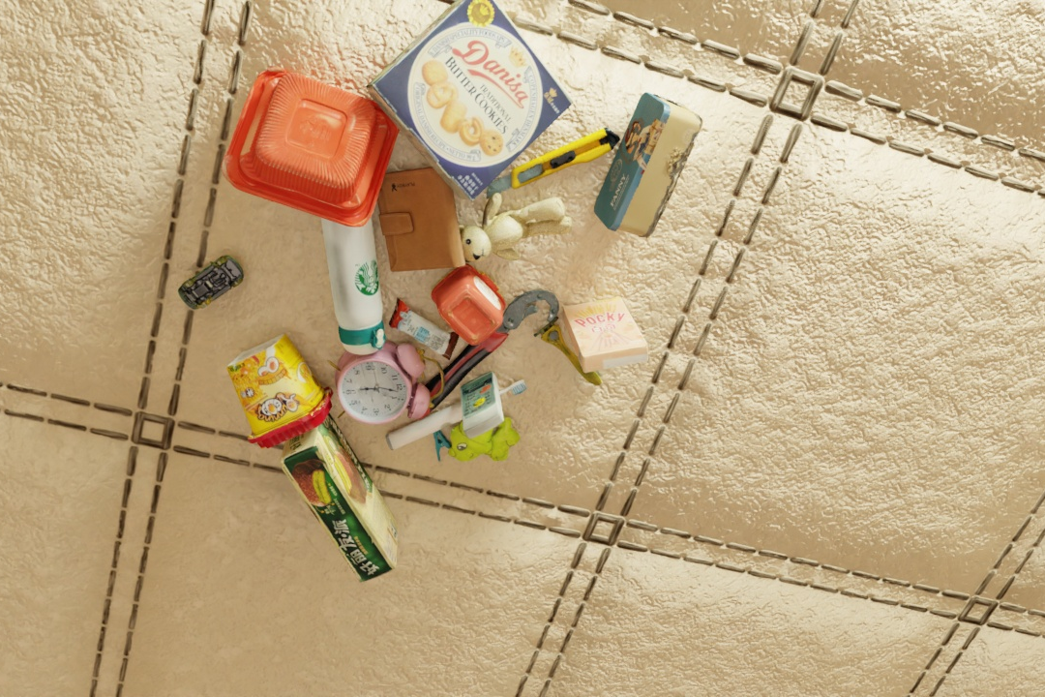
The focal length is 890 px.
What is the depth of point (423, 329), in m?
1.21
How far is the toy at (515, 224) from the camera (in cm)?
116.2
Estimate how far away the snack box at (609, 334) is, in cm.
118.4
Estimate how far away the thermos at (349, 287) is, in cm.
117.0
